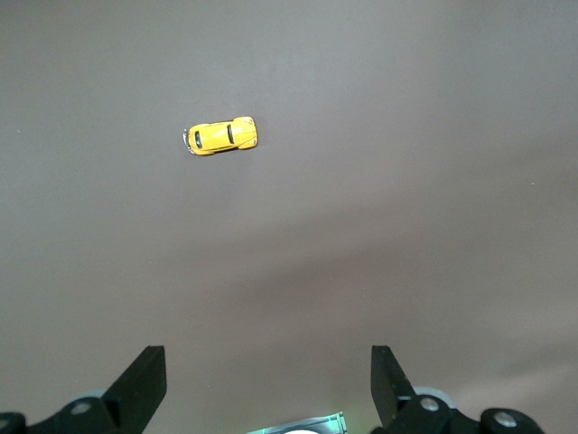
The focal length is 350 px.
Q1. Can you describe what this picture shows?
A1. A small yellow toy car sits on a plain grey surface, with two black gripper fingers and part of a shiny green-edged object at the bottom edge.

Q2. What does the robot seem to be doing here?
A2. Probably getting ready to pick something up

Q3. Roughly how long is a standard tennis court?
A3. A standard tennis court is about 23.8 metres long.

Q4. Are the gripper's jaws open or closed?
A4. Open

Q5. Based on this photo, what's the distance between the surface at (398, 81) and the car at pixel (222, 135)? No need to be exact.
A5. 29 cm

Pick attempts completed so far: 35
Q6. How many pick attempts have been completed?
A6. 35 attempts

